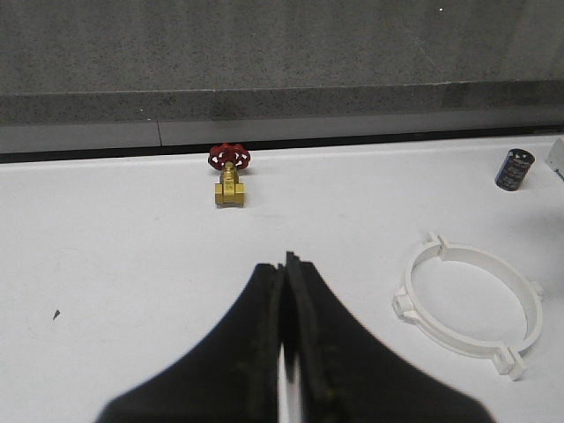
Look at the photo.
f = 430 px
Estimate depth: pixel x=152, y=26. A rough figure will do. 23 inches
For this image, determine the depth of pixel x=500, y=333. A rough figure will do. 16 inches
distance camera pixel x=225, y=167
A rough figure will do. 21 inches
Distance of pixel x=459, y=136 from the lens? A rough figure will do. 25 inches
How far is pixel x=313, y=340 from me, looking through this camera? A rough figure will do. 3 inches
Depth estimate for pixel x=83, y=186, please. A rough figure will do. 21 inches
How far would I have to move to get from pixel x=500, y=333 to pixel x=152, y=26 in a straight line? A rough figure will do. 21 inches
